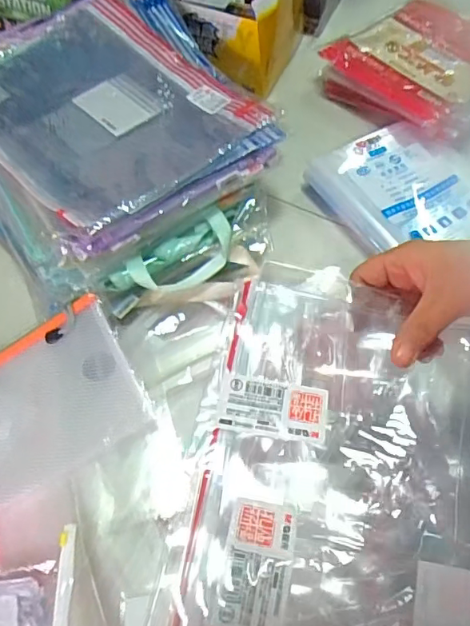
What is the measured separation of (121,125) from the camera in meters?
0.643

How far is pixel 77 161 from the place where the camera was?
61.2cm

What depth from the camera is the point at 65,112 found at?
0.652m

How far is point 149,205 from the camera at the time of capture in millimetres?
566

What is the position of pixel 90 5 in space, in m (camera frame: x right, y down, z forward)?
(-0.184, -0.399, 0.722)

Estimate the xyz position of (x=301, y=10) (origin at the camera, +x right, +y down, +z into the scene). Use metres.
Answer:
(0.106, -0.461, 0.820)

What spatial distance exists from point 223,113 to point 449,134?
12.43 inches

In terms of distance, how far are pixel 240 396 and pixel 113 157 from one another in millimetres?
400

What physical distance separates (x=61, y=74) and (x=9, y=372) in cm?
37.5

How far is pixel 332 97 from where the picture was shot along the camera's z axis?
80.4 centimetres

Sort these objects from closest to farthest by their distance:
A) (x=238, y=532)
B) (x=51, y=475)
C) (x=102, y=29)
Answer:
(x=238, y=532)
(x=51, y=475)
(x=102, y=29)

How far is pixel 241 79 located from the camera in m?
0.815

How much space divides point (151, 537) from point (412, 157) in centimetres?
57.6

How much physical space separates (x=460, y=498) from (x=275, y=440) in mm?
114

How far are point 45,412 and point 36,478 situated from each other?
0.212 feet

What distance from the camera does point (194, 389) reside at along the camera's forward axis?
1.759 feet

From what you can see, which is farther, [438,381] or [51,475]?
[51,475]

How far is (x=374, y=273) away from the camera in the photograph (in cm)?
35.4

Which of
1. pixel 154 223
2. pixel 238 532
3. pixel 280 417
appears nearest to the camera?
pixel 238 532

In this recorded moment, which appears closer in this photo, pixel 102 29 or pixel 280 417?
pixel 280 417

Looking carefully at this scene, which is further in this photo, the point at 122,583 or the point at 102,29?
the point at 102,29

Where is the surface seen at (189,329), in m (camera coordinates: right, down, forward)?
(-0.050, 0.020, 0.599)

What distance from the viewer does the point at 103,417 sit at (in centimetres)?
51.5
